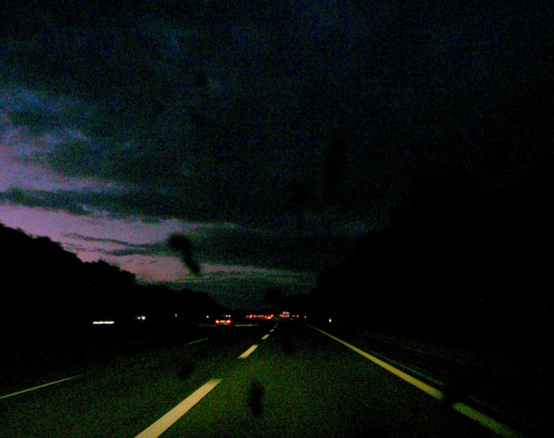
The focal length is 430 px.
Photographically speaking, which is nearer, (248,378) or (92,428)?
(92,428)

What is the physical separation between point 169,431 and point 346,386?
14.3 feet

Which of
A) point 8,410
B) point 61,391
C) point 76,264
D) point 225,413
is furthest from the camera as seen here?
point 76,264

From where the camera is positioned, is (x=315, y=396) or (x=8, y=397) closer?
(x=315, y=396)

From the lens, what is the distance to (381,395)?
24.7 feet

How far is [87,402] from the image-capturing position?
295 inches

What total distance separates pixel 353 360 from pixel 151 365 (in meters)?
6.48

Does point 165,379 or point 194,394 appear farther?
point 165,379

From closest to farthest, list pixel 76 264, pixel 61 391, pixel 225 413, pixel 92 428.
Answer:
pixel 92 428 < pixel 225 413 < pixel 61 391 < pixel 76 264

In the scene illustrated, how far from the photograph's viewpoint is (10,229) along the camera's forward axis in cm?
6656

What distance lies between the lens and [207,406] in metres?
6.92

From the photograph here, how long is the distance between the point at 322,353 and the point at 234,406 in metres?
10.1

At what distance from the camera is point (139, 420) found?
19.8 ft

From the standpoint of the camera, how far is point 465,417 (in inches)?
228

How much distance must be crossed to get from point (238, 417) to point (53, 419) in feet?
9.30

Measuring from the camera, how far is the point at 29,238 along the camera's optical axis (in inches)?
2681

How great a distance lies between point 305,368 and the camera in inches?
461

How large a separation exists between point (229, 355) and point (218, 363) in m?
3.06

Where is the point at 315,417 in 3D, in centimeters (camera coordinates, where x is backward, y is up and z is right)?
(-596, -285, 56)

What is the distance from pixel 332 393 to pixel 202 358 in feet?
27.9

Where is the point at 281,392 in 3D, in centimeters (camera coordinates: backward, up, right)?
(-820, -338, 8)

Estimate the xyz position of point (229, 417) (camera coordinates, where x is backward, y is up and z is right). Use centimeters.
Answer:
(-608, -289, -72)

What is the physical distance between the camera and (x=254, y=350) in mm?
18379
